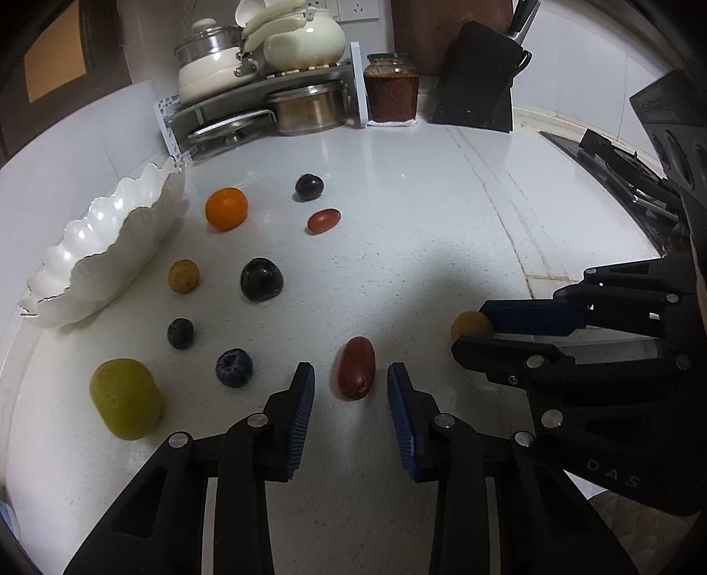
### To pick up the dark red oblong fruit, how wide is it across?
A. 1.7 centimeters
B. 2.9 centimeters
A

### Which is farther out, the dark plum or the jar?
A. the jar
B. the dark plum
A

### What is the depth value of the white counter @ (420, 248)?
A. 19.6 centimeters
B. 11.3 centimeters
A

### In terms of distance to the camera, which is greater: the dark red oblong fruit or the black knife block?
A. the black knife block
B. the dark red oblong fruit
A

